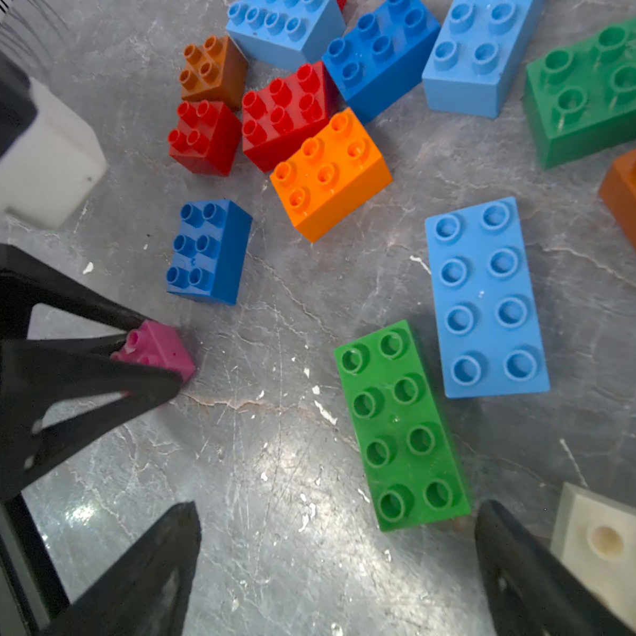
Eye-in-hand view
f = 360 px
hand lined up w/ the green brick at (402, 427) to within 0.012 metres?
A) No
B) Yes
A) No
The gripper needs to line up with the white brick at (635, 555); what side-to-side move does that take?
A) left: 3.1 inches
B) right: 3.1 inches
B) right: 3.1 inches
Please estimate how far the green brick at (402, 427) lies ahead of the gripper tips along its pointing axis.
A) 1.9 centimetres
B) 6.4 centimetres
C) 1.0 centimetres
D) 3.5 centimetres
D) 3.5 centimetres
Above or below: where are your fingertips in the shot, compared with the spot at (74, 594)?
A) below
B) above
B) above
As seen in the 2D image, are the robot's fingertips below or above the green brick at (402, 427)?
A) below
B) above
A) below
